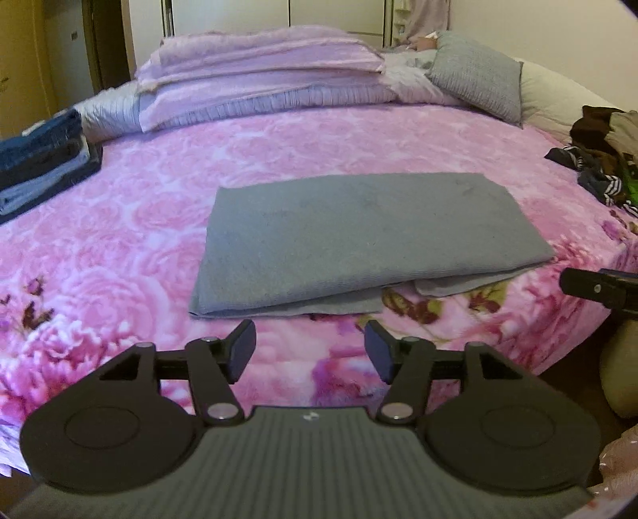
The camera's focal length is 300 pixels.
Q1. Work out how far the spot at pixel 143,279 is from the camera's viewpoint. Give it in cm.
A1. 29.1 centimeters

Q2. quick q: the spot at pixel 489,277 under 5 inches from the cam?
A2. No

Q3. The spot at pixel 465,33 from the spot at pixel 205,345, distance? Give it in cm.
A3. 187.9 centimeters

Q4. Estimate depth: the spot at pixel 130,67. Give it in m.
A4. 1.448 meters

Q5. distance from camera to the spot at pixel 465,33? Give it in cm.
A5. 114.3 centimeters

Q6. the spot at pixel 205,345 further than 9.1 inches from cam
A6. No

